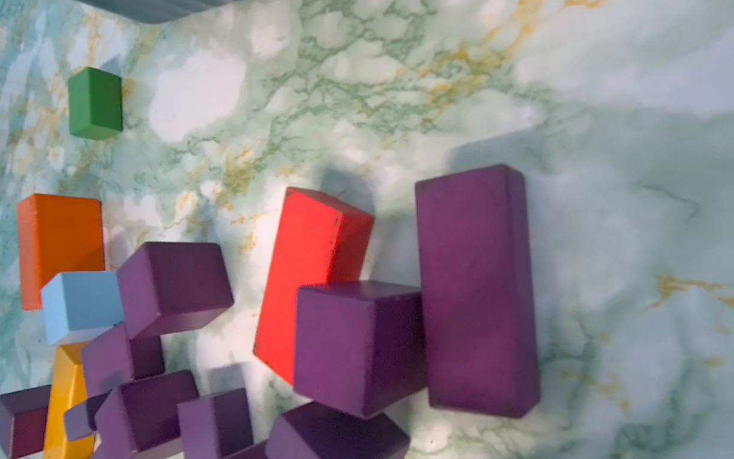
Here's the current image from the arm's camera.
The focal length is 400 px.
Question: Guess how far point 313,278 is from the lens.
Answer: 0.137 m.

Question: Camera distance of point 539,278?
Answer: 0.101 m.

Question: In this picture, how far from the camera is point 239,139?
Answer: 0.193 m.

Question: hey which is further back, point 75,174 or point 728,109
Answer: Point 75,174.

Question: For this image, determine the depth of point 600,285.
Answer: 0.090 m.

